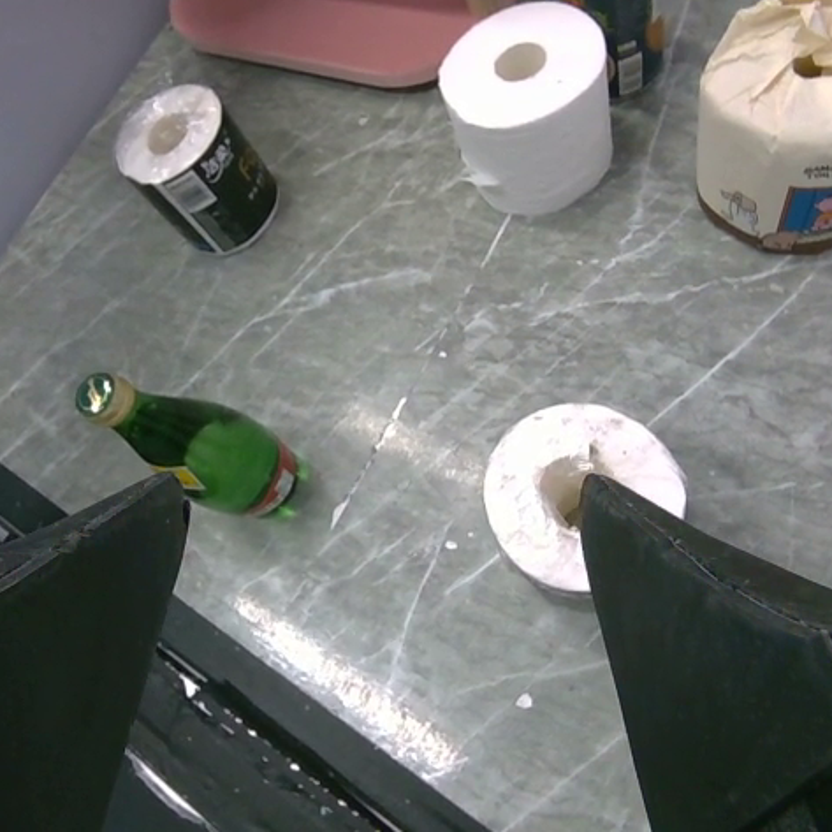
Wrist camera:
Question: In Hebrew reading order, which of the plain white roll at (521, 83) or the green bottle at (233, 467) would be read first?
Answer: The plain white roll

Question: Counting pixel columns from the left edge, does the green bottle at (233, 467) sit in a lower-numbered column than the plain white roll?
Answer: Yes

